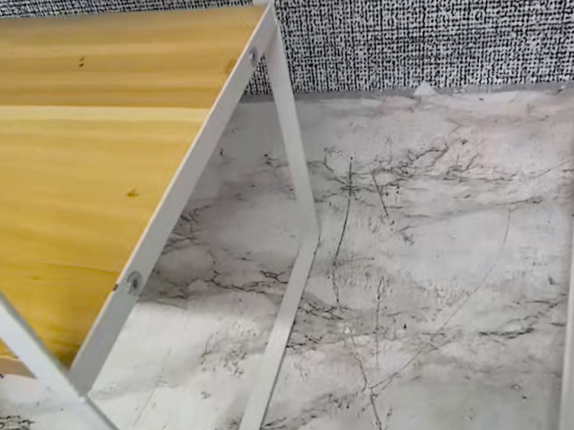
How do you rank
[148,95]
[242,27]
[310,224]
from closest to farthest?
[148,95]
[242,27]
[310,224]

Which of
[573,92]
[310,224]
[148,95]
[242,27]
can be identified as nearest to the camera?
[148,95]

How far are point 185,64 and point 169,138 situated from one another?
0.050 meters

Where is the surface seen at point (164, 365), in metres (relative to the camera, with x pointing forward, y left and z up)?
(0.365, 0.081, -0.094)

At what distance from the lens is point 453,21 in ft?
1.590

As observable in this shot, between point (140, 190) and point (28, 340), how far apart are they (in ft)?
0.272

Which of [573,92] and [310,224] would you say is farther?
[573,92]

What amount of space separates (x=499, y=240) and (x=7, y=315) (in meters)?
0.316

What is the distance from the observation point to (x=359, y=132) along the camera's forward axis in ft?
1.581

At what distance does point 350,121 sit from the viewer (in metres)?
0.496

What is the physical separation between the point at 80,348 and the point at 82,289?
2.5 cm

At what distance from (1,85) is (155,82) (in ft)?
0.293

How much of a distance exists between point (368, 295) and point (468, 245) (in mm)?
75

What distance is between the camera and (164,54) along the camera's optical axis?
0.284m

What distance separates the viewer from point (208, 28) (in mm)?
290

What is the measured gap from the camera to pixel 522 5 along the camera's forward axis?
0.464 m

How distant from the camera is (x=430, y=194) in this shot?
417 mm

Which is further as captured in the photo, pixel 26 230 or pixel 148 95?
pixel 148 95

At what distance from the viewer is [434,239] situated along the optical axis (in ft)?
1.275

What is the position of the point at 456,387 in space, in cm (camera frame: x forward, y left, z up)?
(31.1, -9.7, -9.3)

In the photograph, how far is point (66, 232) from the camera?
21.3 centimetres

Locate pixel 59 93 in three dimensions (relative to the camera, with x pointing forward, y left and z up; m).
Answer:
(0.282, 0.109, 0.052)

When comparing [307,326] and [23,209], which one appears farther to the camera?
[307,326]
